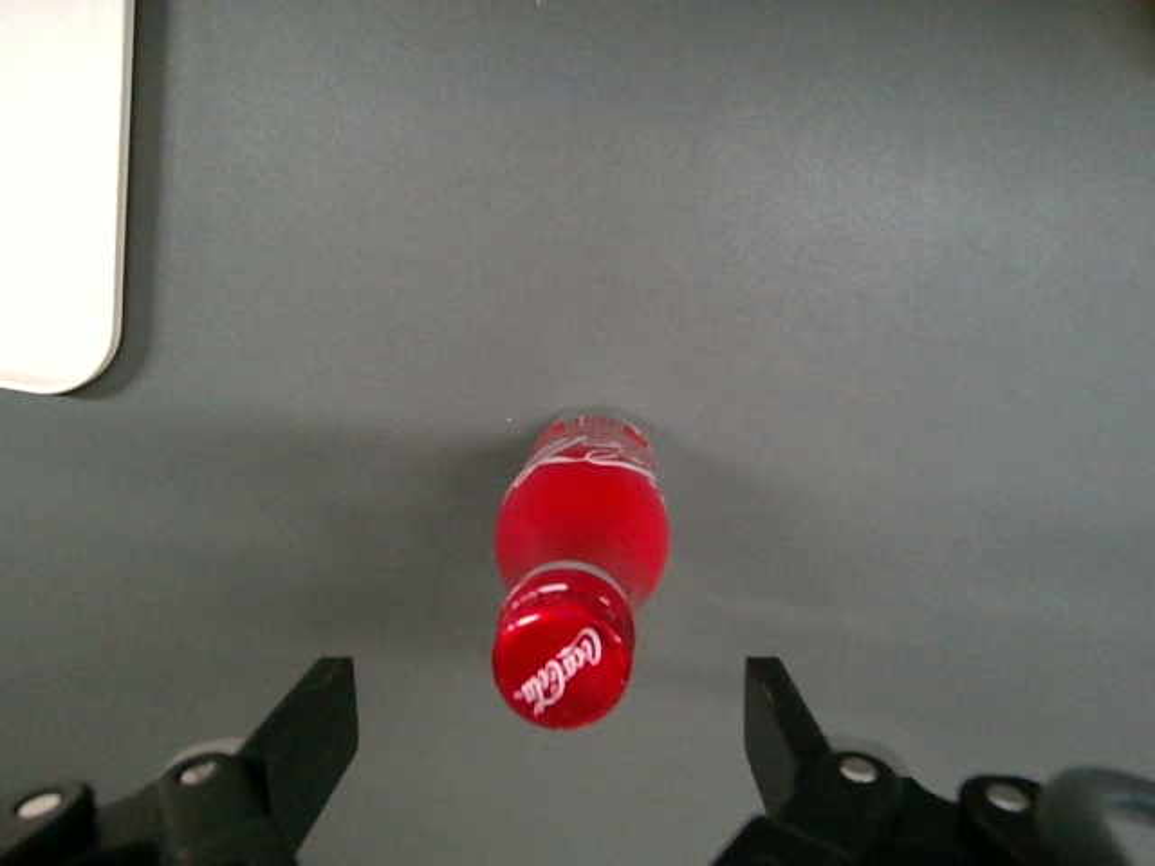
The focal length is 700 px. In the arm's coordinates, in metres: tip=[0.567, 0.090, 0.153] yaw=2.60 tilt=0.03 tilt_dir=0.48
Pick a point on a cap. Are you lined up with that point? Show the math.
Cap: pixel (563, 648)
Spot straight below the gripper: (572, 496)
Offset right in the image ≈ 0.006 m
Offset up in the image ≈ 0.020 m (measured parallel to the ground, though from here the point appears below the landing spot)
Image right, in the arm's axes = (cos(yaw), sin(yaw)) = (cos(2.60), sin(2.60)) = (-0.857, 0.516)
Image up, in the arm's axes = (-sin(yaw), cos(yaw)) = (-0.516, -0.857)
Move = offset right · image right + offset up · image up = 0.006 · (-0.857, 0.516) + 0.020 · (-0.516, -0.857) = (-0.015, -0.014) m
Goal = tip + move = (0.567, 0.090) + (-0.015, -0.014) = (0.552, 0.076) m
Distance to move = √((-0.015)² + (-0.014)²) = 0.021 m
Lined up (within 0.02 m)? 0.021 ≥ 0.02, so no
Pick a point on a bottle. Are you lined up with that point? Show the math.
Bottle: pixel (583, 524)
Spot straight below the gripper: (572, 496)
Offset right in the image ≈ 0.009 m
Offset up in the image ≈ 0.028 m (measured parallel to the ground, though from here the point appears below the landing spot)
Image right, in the arm's axes = (cos(yaw), sin(yaw)) = (cos(2.60), sin(2.60)) = (-0.857, 0.516)
Image up, in the arm's axes = (-sin(yaw), cos(yaw)) = (-0.516, -0.857)
Move = offset right · image right + offset up · image up = 0.009 · (-0.857, 0.516) + 0.028 · (-0.516, -0.857) = (-0.022, -0.019) m
Goal = tip + move = (0.567, 0.090) + (-0.022, -0.019) = (0.545, 0.071) m
Distance to move = √((-0.022)² + (-0.019)²) = 0.029 m
Lined up (within 0.02 m)? 0.029 ≥ 0.02, so no
